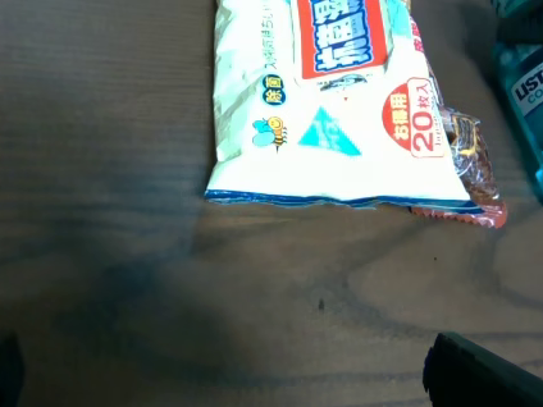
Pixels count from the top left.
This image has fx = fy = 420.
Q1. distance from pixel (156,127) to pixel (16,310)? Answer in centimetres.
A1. 10.4 cm

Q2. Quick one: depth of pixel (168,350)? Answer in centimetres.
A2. 16.2 cm

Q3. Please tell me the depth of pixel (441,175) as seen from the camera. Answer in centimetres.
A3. 20.8 cm

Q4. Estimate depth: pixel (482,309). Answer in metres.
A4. 0.233 m

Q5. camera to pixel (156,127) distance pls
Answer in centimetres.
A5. 20.1 cm

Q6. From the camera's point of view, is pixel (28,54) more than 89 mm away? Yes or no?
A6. yes

